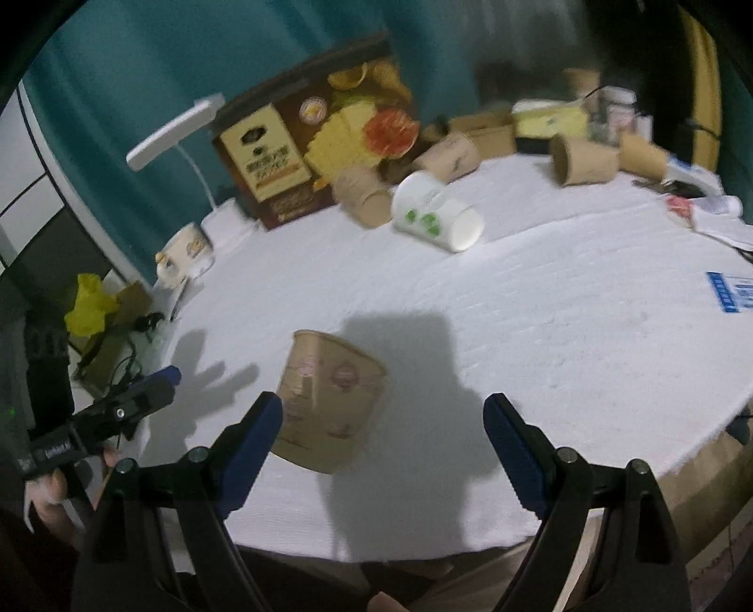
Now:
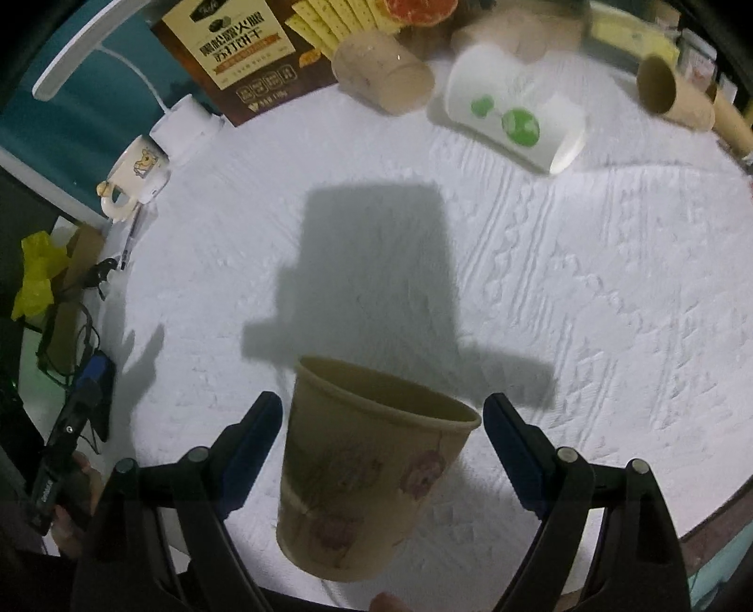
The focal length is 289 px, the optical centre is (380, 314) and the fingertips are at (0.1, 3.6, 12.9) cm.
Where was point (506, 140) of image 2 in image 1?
[428, 235]
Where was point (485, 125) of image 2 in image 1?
[415, 228]
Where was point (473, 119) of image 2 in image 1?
[408, 225]
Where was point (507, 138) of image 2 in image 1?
[428, 233]
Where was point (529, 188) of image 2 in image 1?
[443, 263]
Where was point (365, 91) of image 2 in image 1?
[353, 211]
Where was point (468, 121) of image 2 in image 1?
[407, 227]
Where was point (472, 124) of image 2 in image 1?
[410, 229]
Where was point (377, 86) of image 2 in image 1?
[359, 208]
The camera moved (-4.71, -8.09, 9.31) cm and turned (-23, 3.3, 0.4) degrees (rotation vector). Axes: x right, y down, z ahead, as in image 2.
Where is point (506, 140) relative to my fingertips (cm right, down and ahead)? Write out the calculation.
Match in image 1: (428, 235)
Lens distortion: too large to triangulate
Depth ≈ 14.4 cm
Right of the camera ≈ 7.9 cm
Down from the camera ≈ -10.9 cm
From the fingertips = (right, down, depth) - fingertips = (7.9, -10.9, 14.4) - (0.1, 3.6, 12.9) = (7.8, -14.5, 1.5) cm
Between the fingers? no
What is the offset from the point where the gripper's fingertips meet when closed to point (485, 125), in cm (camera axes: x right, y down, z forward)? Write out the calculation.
Match in image 1: (415, 228)
Lens distortion: too large to triangulate
Depth ≈ 14.7 cm
Right of the camera ≈ 6.7 cm
Down from the camera ≈ -12.1 cm
From the fingertips = (right, down, depth) - fingertips = (6.7, -12.1, 14.7) - (0.1, 3.6, 12.9) = (6.6, -15.7, 1.8) cm
Between the fingers? no
